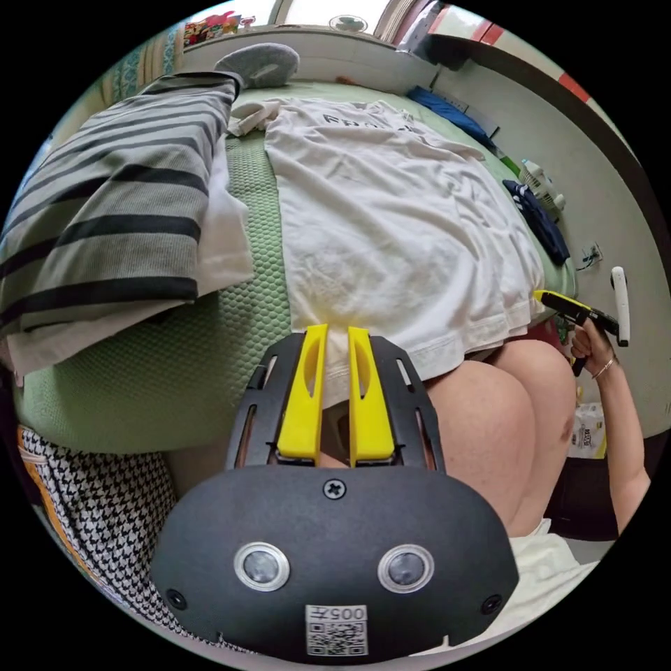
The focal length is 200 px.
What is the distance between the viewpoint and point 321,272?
17.4 cm

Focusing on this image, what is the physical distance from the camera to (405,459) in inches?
2.37

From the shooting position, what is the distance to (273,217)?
18.0cm

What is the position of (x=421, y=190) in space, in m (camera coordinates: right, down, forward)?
(0.125, -0.230, 0.230)

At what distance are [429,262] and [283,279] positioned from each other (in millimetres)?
157

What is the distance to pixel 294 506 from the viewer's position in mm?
42

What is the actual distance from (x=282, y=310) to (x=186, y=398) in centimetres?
12.6

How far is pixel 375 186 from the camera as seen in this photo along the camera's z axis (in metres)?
0.219

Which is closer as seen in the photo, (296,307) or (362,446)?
(362,446)

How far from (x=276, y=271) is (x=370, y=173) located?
214 mm

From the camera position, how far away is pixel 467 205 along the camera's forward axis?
241 millimetres

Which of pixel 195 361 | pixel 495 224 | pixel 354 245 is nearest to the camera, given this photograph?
pixel 195 361

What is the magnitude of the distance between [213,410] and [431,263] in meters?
0.273

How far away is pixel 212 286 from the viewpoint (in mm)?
117

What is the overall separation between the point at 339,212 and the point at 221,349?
19.1cm

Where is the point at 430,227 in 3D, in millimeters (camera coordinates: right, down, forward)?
(120, -149, 215)

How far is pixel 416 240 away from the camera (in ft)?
0.658

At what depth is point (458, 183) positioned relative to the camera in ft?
0.867

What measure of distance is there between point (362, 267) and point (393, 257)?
0.128 feet

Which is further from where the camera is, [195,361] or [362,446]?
[195,361]

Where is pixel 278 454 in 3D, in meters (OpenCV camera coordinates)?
(-0.022, 0.041, 0.063)

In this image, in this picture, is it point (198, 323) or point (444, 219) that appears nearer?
point (198, 323)

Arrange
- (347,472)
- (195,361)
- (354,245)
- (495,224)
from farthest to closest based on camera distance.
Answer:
(495,224), (354,245), (195,361), (347,472)
